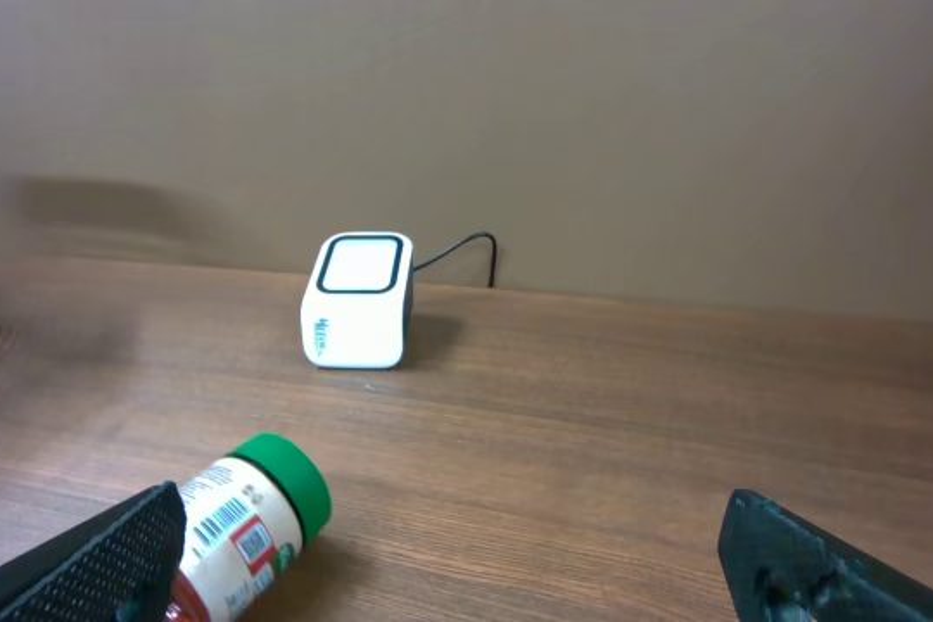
sideways alignment to the white scanner at (356,308): left: 8.4 centimetres
